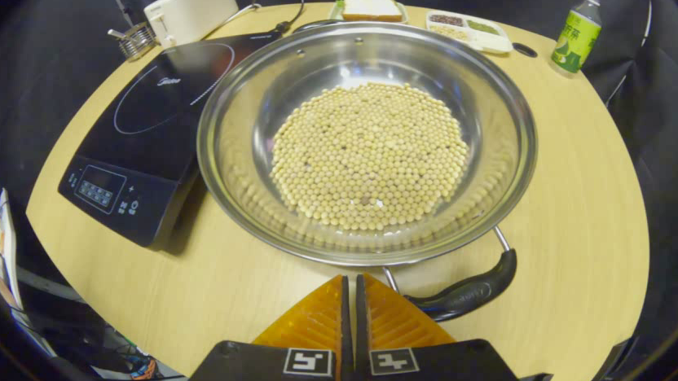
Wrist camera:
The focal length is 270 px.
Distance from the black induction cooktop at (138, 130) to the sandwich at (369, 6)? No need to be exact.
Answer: 18 in
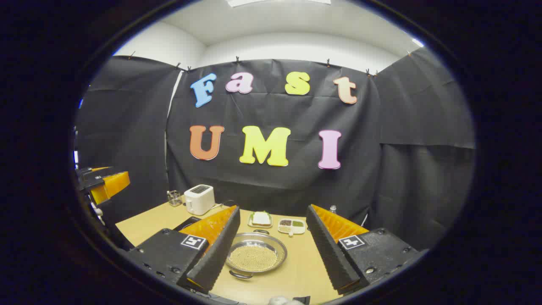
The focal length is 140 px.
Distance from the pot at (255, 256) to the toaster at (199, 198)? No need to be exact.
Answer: 19 in
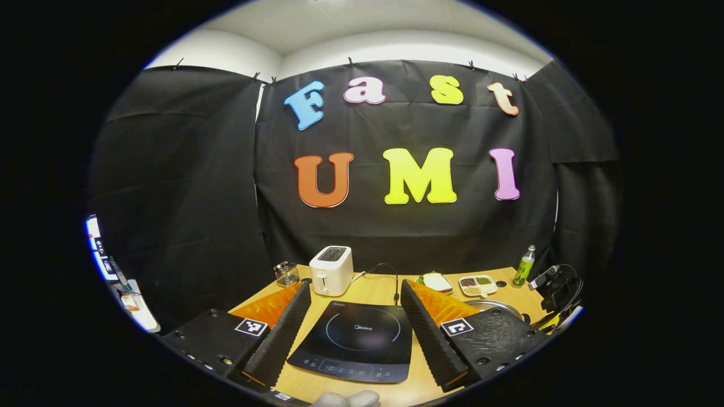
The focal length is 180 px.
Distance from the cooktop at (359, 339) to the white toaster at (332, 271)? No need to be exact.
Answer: 11 in
